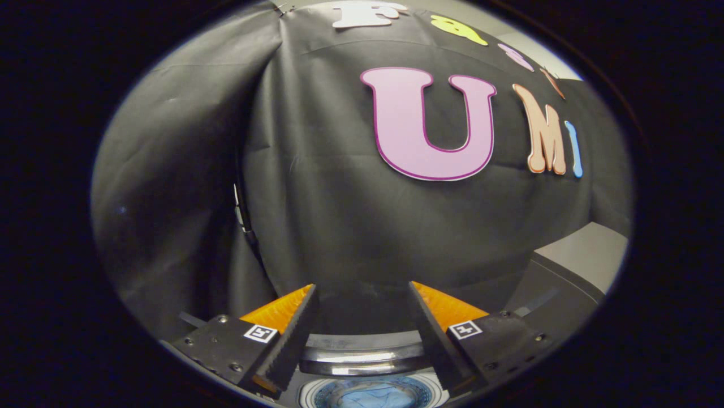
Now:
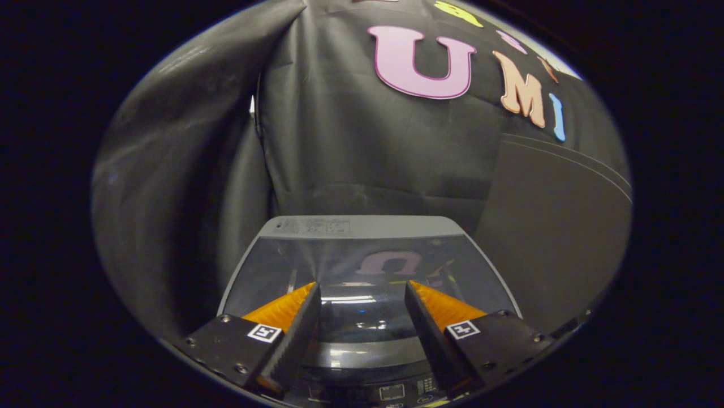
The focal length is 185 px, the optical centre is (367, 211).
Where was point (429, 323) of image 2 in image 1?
on the gripper
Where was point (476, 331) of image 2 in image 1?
on the gripper
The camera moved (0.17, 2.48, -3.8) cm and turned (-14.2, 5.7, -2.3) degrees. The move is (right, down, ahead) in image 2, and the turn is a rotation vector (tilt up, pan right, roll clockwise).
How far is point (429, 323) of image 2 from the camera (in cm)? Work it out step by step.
In image 1: it moves with the camera, so can't triangulate
Depth ≈ 8.3 cm
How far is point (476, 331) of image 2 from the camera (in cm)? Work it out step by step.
In image 1: it moves with the camera, so can't triangulate
Depth ≈ 5.9 cm
